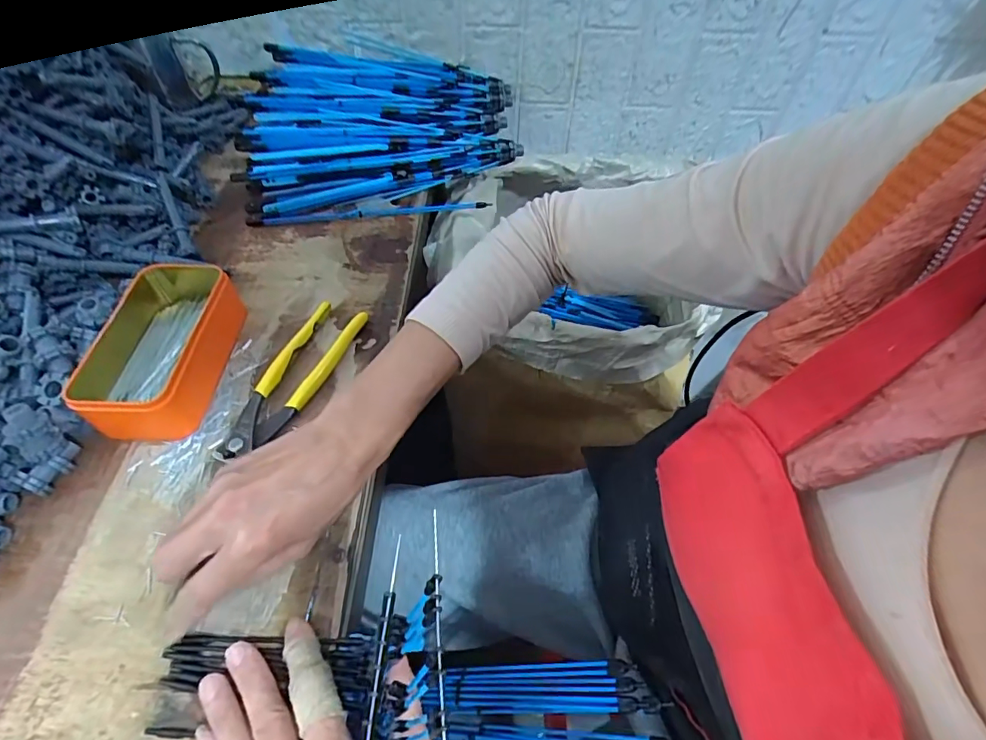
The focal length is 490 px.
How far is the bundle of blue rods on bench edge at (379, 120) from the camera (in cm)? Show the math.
Opposite edges: (235, 138), (506, 121)
Physical size ≈ 32.1 cm
Apparent size = √((506 − 235)² + (138 − 121)²) = 272 px
Depth = focal length × physical size / apparent size = 490 × 32.1 / 272 = 57.8 cm
